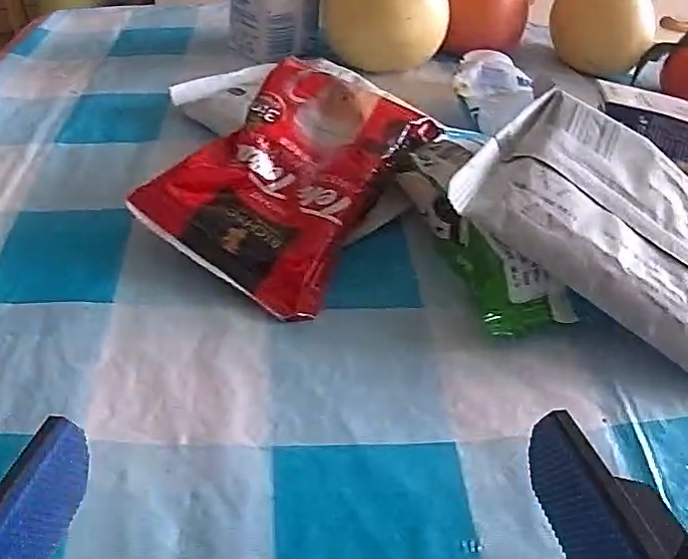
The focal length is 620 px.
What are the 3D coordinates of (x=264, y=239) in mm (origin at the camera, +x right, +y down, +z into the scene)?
(-28, -14, 220)

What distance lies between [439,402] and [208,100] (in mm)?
195

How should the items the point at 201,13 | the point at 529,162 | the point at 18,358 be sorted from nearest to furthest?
the point at 18,358
the point at 529,162
the point at 201,13

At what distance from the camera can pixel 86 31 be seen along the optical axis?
40.3cm

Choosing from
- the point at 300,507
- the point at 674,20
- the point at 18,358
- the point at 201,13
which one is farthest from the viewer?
the point at 674,20

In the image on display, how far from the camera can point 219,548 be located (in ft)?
0.492

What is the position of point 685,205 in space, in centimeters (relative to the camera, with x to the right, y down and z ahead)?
(14.1, -2.9, 22.6)

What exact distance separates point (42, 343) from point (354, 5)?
0.847 ft

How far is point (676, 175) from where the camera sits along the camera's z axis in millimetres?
232

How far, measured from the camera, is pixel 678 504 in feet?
0.552

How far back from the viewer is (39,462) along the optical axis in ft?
0.307

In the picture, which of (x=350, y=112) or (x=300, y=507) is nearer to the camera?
(x=300, y=507)

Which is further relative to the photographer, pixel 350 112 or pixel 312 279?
pixel 350 112

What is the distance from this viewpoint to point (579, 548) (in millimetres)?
91

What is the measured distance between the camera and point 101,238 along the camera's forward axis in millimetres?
236

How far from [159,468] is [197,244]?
85 mm

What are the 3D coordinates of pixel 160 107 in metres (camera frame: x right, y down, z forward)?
(-0.100, -0.093, 0.318)

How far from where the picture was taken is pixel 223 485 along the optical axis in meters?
0.165

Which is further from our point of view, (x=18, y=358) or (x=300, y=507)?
(x=18, y=358)

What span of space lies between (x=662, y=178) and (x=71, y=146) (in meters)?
0.275

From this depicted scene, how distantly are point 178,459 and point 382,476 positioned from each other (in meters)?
0.059

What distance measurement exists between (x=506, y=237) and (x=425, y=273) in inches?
1.67

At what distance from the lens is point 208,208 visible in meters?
0.221
